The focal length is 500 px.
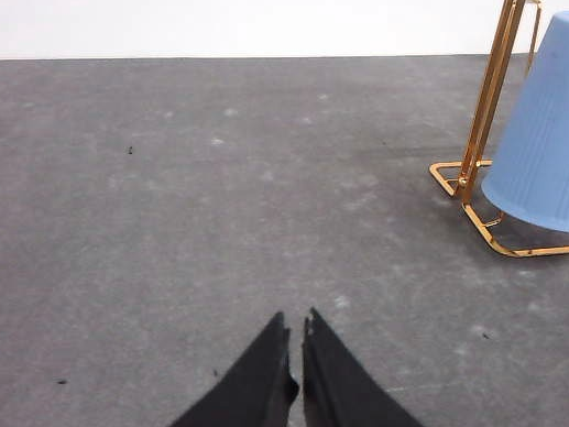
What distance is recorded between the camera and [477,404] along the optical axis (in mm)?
238

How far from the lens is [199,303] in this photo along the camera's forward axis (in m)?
0.292

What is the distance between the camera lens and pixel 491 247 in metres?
0.341

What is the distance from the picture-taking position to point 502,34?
31.6cm

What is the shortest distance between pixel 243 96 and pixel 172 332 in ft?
1.181

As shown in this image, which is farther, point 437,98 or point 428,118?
point 437,98

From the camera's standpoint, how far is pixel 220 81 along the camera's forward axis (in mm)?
611

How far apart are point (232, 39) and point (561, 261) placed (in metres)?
0.507

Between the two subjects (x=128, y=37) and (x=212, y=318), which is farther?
(x=128, y=37)

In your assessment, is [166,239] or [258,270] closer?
[258,270]

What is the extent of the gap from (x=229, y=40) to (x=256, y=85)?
0.117 metres

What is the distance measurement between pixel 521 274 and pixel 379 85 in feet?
1.170

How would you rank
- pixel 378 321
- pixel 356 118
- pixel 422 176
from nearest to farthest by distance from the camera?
pixel 378 321 < pixel 422 176 < pixel 356 118

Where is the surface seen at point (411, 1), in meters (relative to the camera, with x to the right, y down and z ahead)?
(0.172, -0.289, 0.677)

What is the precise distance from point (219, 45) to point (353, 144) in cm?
30.5

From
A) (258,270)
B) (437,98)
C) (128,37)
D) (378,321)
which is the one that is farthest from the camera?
(128,37)

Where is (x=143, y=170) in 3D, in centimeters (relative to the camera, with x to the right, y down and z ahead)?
(-11.8, -3.6, 42.1)

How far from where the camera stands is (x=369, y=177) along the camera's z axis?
0.419m

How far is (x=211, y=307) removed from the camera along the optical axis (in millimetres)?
288

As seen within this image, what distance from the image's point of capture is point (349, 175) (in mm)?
422

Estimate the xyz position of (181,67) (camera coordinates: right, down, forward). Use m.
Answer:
(-0.134, -0.189, 0.649)

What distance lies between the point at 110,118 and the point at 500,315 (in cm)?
40.5

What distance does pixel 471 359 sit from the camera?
260 millimetres
